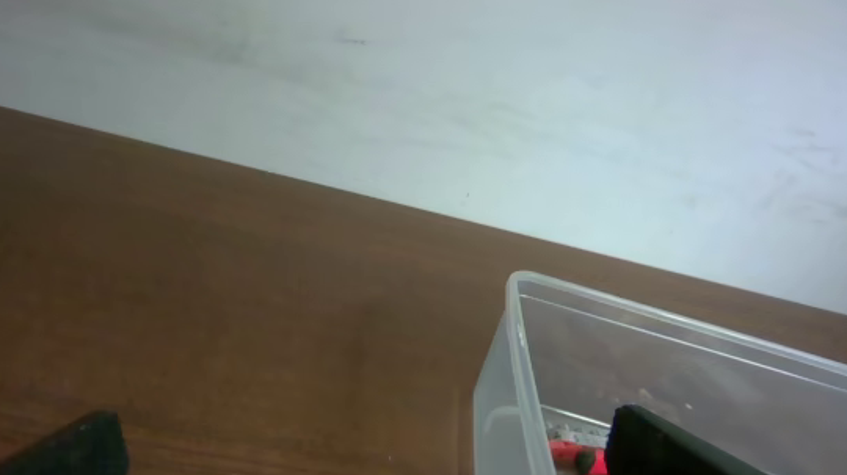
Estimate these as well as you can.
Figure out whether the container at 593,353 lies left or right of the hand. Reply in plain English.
With the gripper as reference, the container at 593,353 sits to the right.
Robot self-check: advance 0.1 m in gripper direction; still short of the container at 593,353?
Yes.
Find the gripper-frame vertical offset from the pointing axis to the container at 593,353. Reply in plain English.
The TCP, moving up or down in the tool frame to center on the container at 593,353, needs to go 0.139 m down.
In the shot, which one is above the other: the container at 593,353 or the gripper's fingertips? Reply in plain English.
The container at 593,353 appears above the gripper's fingertips in the shot.
